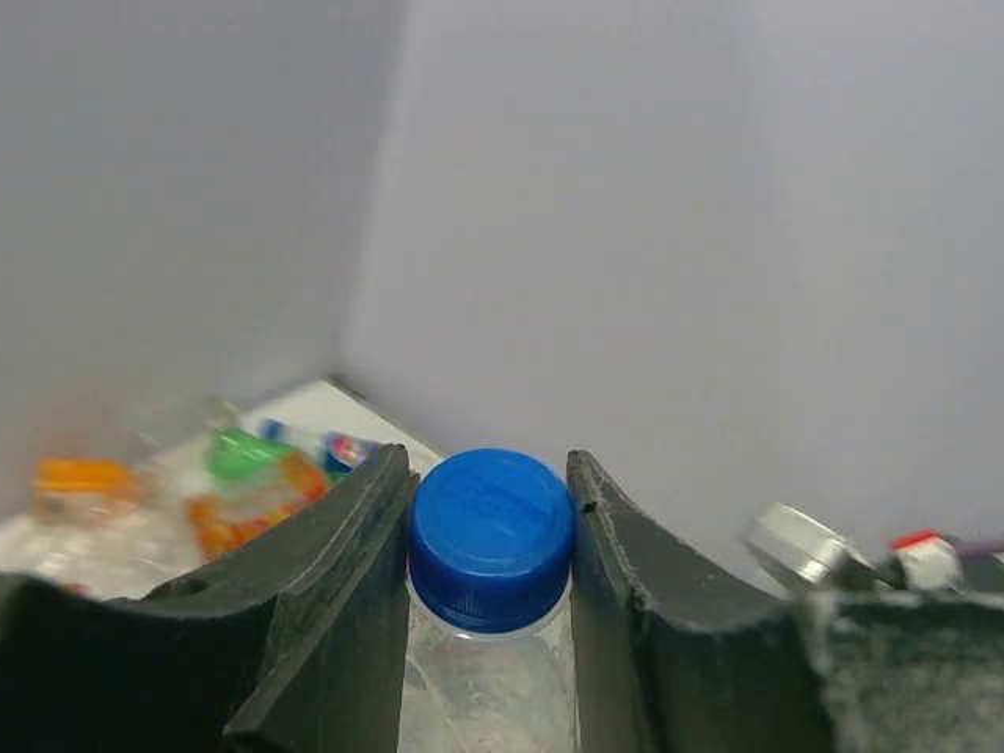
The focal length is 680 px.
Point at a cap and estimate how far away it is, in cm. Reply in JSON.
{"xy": [490, 510], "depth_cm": 11.2}
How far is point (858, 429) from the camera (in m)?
0.740
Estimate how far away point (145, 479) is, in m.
0.747
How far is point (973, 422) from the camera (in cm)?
69.0
